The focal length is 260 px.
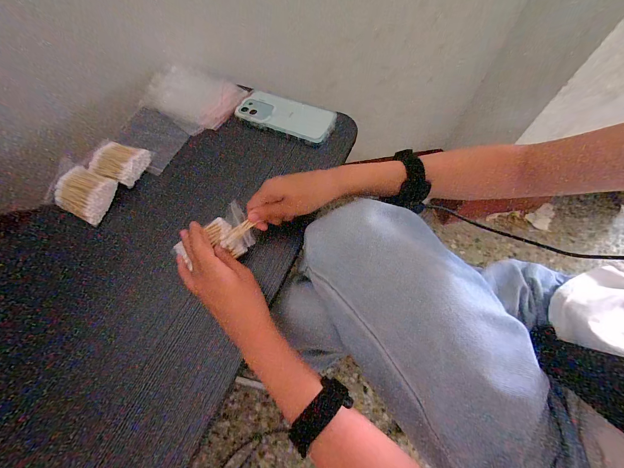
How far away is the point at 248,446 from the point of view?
65.9cm

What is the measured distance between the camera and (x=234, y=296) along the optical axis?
0.28 metres

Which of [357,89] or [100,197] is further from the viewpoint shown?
[357,89]

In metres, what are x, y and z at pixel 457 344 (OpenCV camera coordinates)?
(0.139, 0.105, 0.252)

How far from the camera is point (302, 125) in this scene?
428 millimetres

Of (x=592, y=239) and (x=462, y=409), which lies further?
(x=592, y=239)

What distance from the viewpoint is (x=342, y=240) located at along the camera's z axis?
0.28 meters

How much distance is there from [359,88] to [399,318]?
55.8 centimetres

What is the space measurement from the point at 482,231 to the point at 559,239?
9.13 inches

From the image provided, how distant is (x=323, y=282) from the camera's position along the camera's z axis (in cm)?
28.9

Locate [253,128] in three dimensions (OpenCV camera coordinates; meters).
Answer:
(-0.098, -0.176, 0.441)

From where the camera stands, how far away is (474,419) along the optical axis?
25.5cm

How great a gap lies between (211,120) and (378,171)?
1.012 feet

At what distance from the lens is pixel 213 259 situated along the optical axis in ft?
0.94

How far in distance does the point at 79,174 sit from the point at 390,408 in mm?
501

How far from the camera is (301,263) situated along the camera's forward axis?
0.34 meters

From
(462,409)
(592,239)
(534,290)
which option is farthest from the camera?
(592,239)

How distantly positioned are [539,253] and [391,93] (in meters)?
0.67

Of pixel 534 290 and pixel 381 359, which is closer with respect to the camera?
pixel 381 359

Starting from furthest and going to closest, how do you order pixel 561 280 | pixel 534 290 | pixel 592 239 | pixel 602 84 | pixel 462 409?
pixel 592 239, pixel 602 84, pixel 561 280, pixel 534 290, pixel 462 409

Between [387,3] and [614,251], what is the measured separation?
990 mm

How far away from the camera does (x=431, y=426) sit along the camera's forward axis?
0.868 feet

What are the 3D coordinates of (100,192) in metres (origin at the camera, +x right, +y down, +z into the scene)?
(-0.294, -0.058, 0.368)
